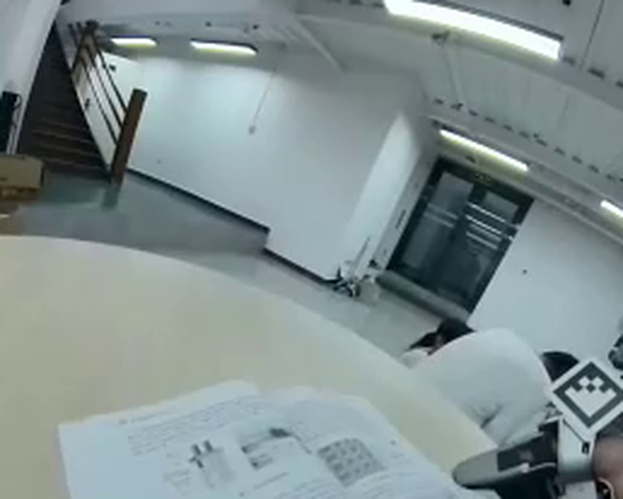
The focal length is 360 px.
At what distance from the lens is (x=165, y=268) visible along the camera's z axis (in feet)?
2.167

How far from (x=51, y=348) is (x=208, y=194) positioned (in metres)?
5.698

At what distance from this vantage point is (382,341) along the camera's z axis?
12.008ft

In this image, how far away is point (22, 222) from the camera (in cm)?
215.4

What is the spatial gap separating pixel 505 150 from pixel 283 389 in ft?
17.163

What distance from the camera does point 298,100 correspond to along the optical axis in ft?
16.854

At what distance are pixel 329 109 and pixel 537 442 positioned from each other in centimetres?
506.8

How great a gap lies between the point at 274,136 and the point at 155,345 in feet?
17.036

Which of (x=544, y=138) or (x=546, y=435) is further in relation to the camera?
(x=544, y=138)

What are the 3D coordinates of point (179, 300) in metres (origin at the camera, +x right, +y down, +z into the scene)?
(-0.203, 0.071, 0.546)

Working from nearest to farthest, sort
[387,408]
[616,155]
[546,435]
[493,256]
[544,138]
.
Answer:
[546,435] → [387,408] → [616,155] → [544,138] → [493,256]

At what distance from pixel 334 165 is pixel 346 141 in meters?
0.338

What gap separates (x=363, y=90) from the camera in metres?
4.728

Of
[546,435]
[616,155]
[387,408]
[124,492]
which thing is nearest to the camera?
[124,492]

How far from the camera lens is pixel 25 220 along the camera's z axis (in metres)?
2.179

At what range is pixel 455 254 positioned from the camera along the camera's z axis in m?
5.443

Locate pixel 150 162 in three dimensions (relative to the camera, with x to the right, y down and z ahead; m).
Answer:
(-2.739, -1.612, 6.315)

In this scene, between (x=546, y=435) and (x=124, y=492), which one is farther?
(x=546, y=435)

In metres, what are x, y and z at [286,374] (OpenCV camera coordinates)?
(-0.033, 0.155, 0.435)

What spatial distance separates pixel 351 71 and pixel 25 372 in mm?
5195

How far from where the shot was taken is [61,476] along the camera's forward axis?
0.178 m

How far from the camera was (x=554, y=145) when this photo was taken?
13.959 ft

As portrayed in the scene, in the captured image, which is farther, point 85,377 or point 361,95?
point 361,95
